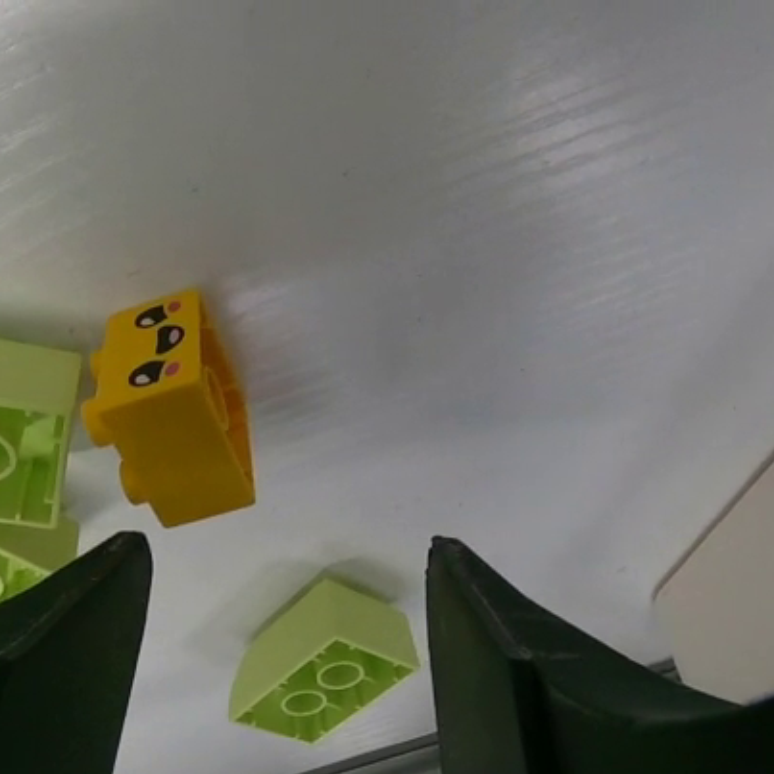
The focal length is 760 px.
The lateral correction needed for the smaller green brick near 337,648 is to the right.
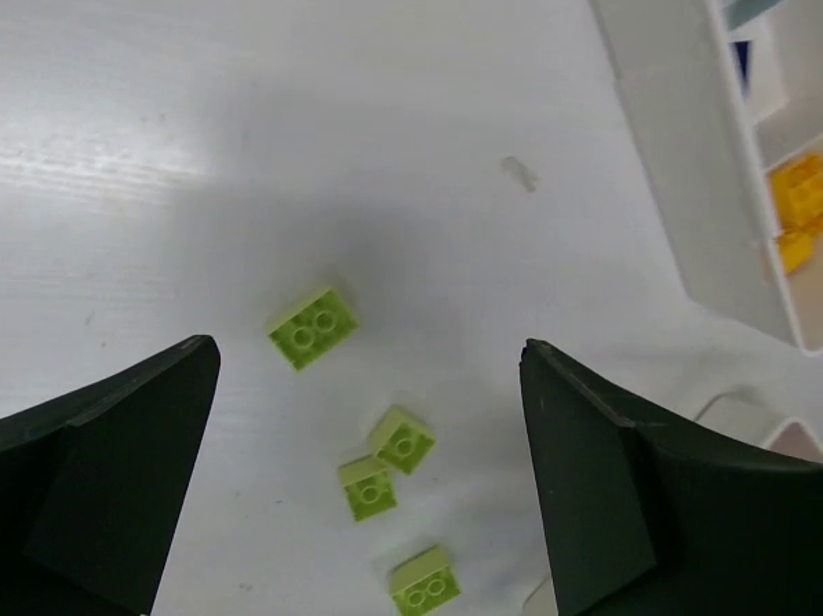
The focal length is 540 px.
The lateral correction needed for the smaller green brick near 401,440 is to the right.
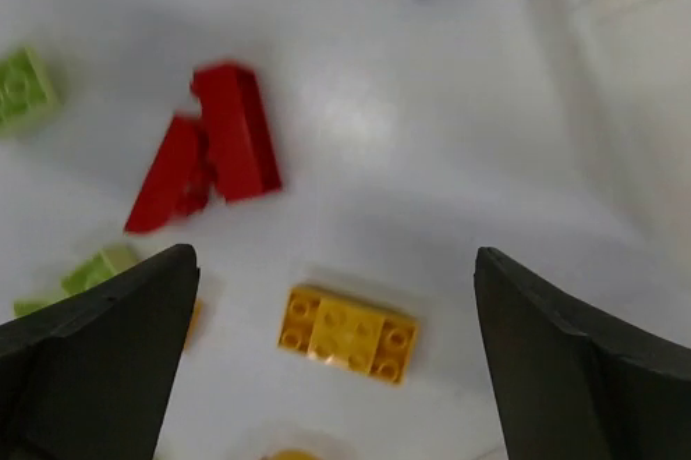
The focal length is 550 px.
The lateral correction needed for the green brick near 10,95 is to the left.
